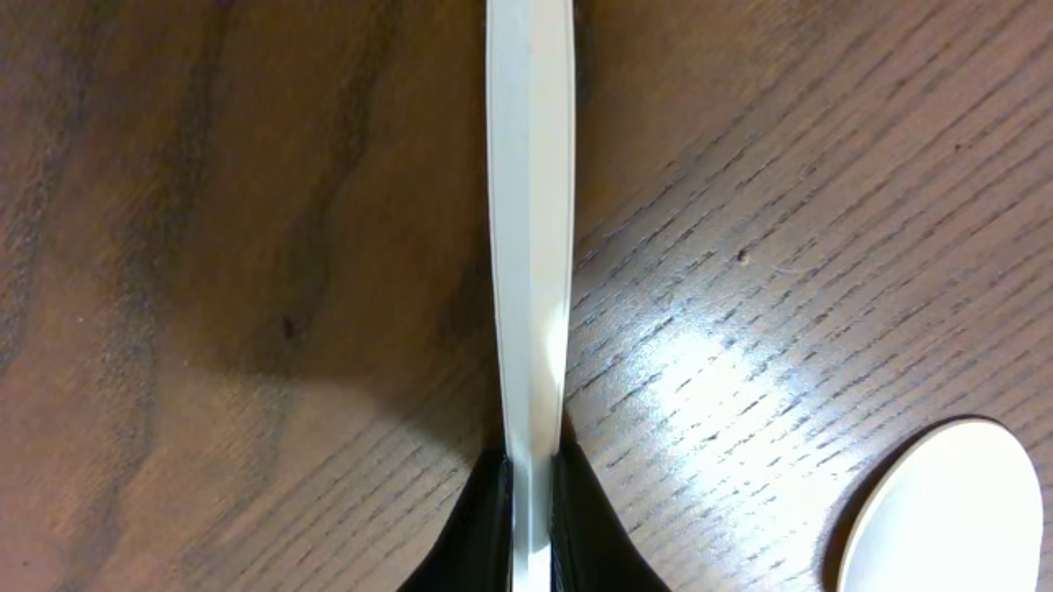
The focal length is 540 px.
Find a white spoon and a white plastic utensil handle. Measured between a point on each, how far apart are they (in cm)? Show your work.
White spoon: at (948, 523), depth ≈ 9.9 cm
White plastic utensil handle: at (535, 277), depth ≈ 8.0 cm
Offset in the image plane ≈ 9.0 cm
Depth offset = 9.9 − 8.0 = 1.9 cm
Total distance = √(offset in the image plane² + depth offset²) = √(9.0² + 1.9²) = 9.2 cm
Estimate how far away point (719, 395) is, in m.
0.090
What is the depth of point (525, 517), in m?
0.096
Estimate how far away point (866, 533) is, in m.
0.100
